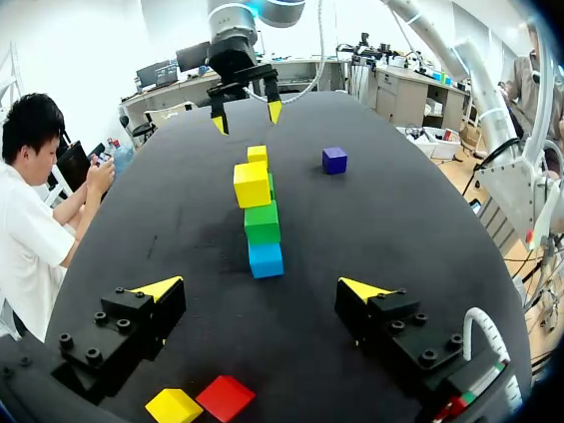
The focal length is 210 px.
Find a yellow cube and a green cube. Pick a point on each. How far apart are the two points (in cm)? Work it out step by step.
Yellow cube: pixel (251, 175), depth ≈ 18.6 cm
Green cube: pixel (262, 226), depth ≈ 18.5 cm
Gap in the image plane ≈ 4.7 cm
Depth gap = 18.6 − 18.5 = 0.1 cm
Total distance = √(gap in the image plane² + depth gap²) = √(4.7² + 0.1²) = 4.7 cm
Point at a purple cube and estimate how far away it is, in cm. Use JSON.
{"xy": [334, 159], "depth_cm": 29.6}
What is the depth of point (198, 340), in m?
0.162
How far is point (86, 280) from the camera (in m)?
0.217
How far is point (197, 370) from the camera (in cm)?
13.9
